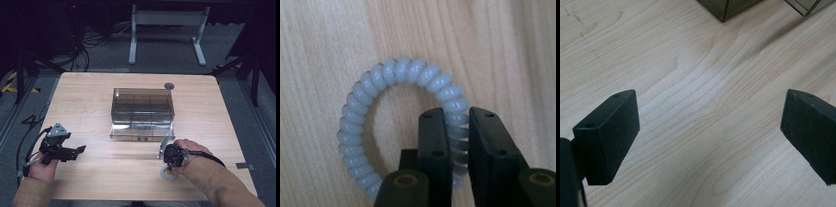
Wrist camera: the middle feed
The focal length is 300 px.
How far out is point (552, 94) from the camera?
4.55 inches

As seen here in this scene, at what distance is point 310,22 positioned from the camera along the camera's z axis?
11.6 cm

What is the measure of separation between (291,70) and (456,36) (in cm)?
6.6

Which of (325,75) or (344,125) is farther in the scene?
(325,75)

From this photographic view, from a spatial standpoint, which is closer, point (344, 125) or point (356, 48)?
point (344, 125)

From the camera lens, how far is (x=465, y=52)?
11.5cm

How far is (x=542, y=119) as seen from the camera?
4.61 inches

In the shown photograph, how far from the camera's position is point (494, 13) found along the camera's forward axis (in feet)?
0.369

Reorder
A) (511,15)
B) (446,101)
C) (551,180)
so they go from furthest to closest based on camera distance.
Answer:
(511,15) > (446,101) > (551,180)

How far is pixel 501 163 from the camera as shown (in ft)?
0.237

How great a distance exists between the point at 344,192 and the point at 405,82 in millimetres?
57

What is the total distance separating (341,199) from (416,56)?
6.8cm

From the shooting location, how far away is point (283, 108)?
0.122 m

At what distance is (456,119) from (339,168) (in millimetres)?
59

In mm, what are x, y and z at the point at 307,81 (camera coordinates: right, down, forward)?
(-43, -9, 119)

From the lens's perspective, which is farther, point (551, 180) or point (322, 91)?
point (322, 91)

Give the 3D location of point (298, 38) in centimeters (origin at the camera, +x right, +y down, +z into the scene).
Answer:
(-4.6, -2.5, 11.7)

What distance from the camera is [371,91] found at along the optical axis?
0.304 feet

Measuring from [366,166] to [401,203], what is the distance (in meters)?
0.037

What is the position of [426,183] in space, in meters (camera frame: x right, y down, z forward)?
(0.002, 0.019, 0.070)

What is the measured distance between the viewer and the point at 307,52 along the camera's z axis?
11.8 cm

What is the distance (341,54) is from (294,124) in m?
0.035

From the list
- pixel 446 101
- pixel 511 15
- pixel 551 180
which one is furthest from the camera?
pixel 511 15
